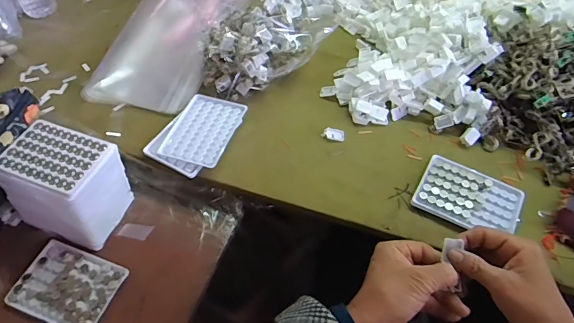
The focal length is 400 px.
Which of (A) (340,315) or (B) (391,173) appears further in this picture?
(B) (391,173)

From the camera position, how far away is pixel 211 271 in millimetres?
531

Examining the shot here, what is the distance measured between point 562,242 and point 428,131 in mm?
231

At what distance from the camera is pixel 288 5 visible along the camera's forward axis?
0.81 m

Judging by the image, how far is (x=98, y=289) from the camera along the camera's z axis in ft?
1.72

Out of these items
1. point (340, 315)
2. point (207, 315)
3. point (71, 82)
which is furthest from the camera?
point (207, 315)

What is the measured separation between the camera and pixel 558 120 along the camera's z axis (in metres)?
0.59

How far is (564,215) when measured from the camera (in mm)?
532

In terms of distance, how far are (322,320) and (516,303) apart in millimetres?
178

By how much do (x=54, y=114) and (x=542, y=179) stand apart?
0.76m

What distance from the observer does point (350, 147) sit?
61.4 cm

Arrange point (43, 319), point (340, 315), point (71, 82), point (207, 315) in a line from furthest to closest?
point (207, 315), point (71, 82), point (43, 319), point (340, 315)

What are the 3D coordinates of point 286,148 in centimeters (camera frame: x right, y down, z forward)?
(-0.1, -2.0, 61.2)

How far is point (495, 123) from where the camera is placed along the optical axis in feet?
1.99

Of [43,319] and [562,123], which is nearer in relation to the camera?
[43,319]

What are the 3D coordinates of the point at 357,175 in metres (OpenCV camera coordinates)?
(0.103, 0.020, 0.591)

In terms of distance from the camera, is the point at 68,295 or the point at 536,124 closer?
the point at 68,295

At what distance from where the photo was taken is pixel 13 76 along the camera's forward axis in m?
0.71

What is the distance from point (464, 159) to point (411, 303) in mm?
305

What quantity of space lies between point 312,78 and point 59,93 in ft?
1.41

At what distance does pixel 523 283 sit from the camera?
1.221 ft

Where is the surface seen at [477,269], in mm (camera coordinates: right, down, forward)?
(184, 104, 390)

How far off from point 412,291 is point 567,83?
42.7 cm
